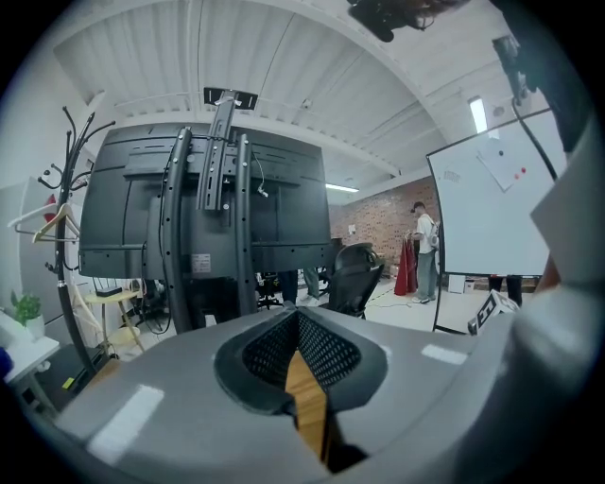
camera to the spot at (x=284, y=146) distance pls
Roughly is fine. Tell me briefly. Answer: Roughly 0.57 m.
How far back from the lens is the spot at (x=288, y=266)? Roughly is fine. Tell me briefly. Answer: Close to 0.53 m.
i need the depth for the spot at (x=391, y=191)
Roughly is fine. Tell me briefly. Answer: Maybe 3.09 m.
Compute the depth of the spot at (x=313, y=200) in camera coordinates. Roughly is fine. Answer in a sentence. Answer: It's roughly 0.63 m from the lens.
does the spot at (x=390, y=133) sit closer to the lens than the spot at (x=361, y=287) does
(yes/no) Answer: no
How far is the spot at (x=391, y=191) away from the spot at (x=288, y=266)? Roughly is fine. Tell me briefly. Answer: Estimated: 3.70 m.
